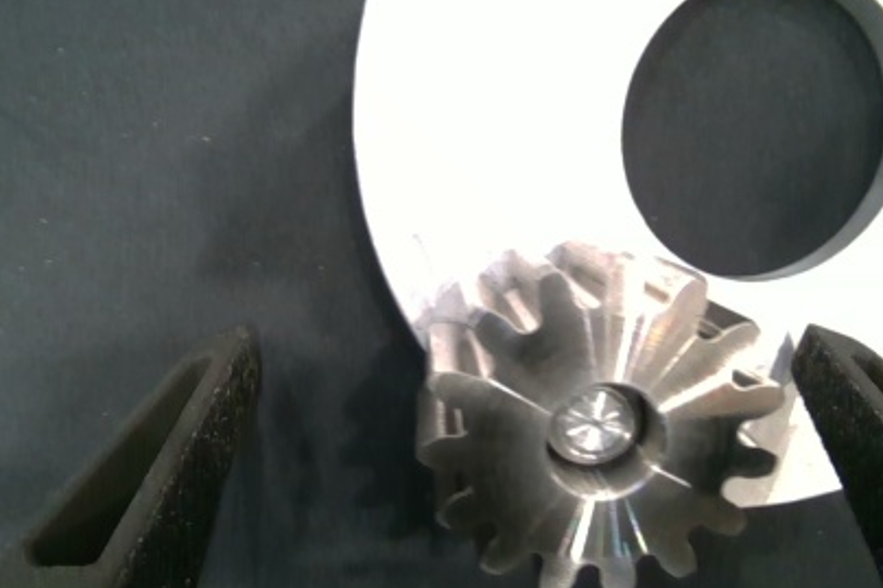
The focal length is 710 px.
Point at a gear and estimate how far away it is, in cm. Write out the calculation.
Location: (589, 394)
Edge pixels: (423, 405), (747, 437)
Span in pixels = sqrt((747 - 423)^2 + (437 - 405)^2) = 326 px
True span: about 4.6 cm
Distance = focal length * true span / span in pixels = 710 * 4.6 / 326 = 10.0 cm
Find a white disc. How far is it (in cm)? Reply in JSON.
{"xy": [497, 66], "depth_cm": 11.4}
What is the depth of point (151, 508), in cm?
8.4
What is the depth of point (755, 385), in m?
0.10
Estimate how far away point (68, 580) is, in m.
0.07
